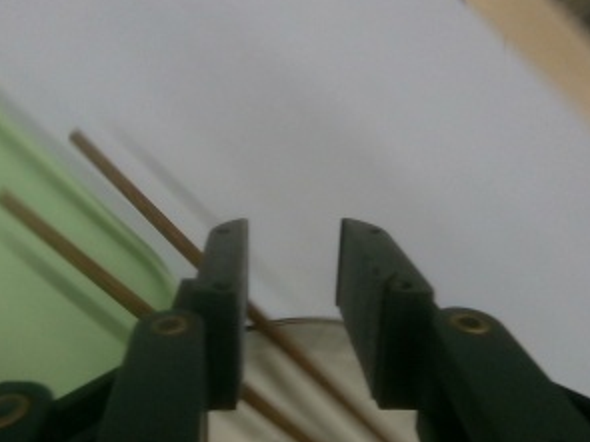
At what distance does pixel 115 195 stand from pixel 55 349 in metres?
0.060

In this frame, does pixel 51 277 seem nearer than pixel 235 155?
Yes

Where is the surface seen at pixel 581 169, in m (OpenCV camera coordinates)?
(0.152, -0.028, 0.246)

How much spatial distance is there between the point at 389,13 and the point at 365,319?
19.6 centimetres

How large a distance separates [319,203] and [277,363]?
0.225ft

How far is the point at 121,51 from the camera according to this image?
0.176m

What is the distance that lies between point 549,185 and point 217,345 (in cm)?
21.9

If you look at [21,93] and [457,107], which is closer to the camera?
[21,93]

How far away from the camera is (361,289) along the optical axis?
0.285 ft

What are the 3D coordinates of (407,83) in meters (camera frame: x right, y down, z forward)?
(0.055, -0.068, 0.222)

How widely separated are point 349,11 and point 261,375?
0.584 feet

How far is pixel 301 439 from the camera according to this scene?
16.4 cm

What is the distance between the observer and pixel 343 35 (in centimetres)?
21.6

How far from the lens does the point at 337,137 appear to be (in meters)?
0.201

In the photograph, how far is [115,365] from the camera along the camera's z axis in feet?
0.494

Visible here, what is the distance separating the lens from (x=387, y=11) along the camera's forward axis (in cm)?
22.9

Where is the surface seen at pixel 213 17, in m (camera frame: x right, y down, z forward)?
(-0.037, -0.093, 0.195)

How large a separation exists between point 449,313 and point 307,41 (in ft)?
0.555

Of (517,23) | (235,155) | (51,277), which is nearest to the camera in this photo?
(51,277)

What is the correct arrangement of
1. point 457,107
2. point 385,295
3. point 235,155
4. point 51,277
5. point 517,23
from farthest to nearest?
point 517,23 > point 457,107 > point 235,155 > point 51,277 > point 385,295

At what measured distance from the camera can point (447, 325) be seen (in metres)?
0.071

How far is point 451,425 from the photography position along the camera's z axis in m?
0.066
